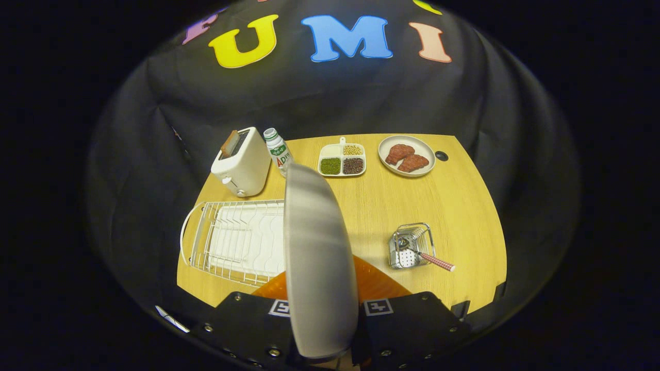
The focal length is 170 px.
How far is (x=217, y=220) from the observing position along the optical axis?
0.464m

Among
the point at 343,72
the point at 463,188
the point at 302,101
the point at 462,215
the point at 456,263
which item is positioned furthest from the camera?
the point at 302,101

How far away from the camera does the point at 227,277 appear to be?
1.163 ft

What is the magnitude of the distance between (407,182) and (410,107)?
1.487 feet

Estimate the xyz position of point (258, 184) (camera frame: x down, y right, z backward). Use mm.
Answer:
(-29, -238, -493)

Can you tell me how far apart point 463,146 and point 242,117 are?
1196mm

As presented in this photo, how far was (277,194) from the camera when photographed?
1.684ft

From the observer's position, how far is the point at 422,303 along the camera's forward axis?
0.058m

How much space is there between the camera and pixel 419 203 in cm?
43.3

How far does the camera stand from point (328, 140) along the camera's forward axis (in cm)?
64.4

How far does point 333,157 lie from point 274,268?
16.94 inches

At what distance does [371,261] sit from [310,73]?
0.736m

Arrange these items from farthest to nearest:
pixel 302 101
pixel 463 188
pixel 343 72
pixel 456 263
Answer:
pixel 302 101
pixel 343 72
pixel 463 188
pixel 456 263

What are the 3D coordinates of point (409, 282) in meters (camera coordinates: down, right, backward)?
(0.241, 0.174, -0.312)

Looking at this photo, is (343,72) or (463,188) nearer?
(463,188)

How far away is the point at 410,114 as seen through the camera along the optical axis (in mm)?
660

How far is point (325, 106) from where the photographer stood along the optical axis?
0.627 metres

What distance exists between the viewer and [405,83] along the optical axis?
1.698 ft

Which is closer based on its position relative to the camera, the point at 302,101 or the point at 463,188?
the point at 463,188

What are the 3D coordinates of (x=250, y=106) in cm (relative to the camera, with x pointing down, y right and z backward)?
(-42.0, -35.9, -56.6)

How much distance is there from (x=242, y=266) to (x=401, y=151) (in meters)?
0.642

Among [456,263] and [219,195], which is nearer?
[456,263]

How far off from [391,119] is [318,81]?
1.268ft
